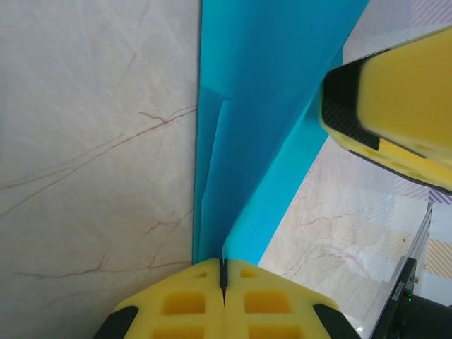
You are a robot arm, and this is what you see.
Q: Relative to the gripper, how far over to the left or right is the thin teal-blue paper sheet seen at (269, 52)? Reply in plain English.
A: For the thin teal-blue paper sheet: 0.6 inches to the right.
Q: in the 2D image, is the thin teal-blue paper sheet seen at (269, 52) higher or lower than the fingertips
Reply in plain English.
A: The thin teal-blue paper sheet seen at (269, 52) is higher in the 2D image.
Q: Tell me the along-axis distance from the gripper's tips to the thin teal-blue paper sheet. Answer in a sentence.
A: That'd be 1.1 inches.
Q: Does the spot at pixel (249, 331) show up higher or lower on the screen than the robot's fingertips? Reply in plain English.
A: The spot at pixel (249, 331) is lower in the image.
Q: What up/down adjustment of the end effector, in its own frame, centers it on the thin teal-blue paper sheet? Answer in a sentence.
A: It's 2.7 inches up.
